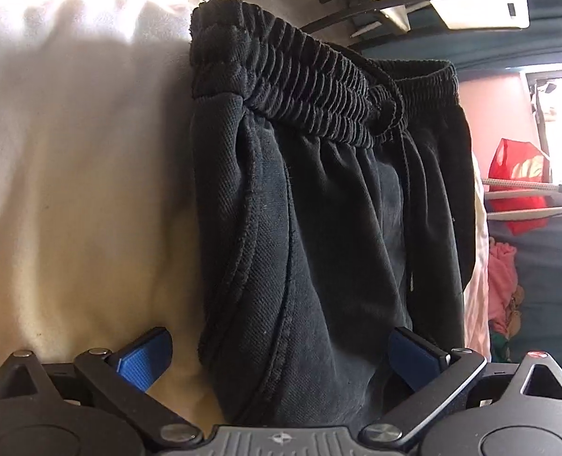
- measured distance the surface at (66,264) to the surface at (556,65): 2.11 m
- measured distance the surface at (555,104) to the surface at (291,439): 2.25 m
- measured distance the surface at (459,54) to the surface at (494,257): 1.08 m
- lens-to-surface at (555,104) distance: 1.49 m
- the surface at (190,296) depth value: 0.16 m
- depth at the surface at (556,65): 1.29 m
